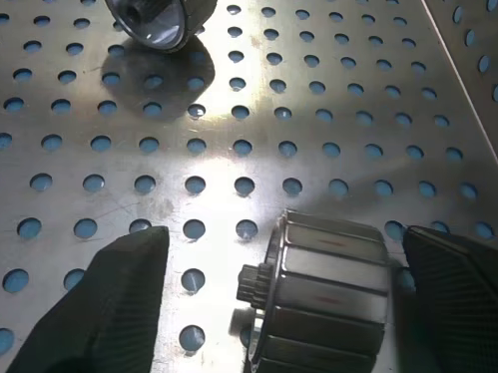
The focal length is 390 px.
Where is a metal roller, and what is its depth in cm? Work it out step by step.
Position in the image: (317, 292)
Endpoints: (239, 286), (386, 313)
Apparent size = sqrt((386 - 239)^2 + (313 - 286)^2) = 149 px
Physical size: about 3.1 cm
Distance from the camera = focal length * physical size / apparent size = 390 * 3.1 / 149 = 8.1 cm
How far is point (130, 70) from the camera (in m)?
0.142
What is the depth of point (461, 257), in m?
0.081
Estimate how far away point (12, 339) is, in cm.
9.3
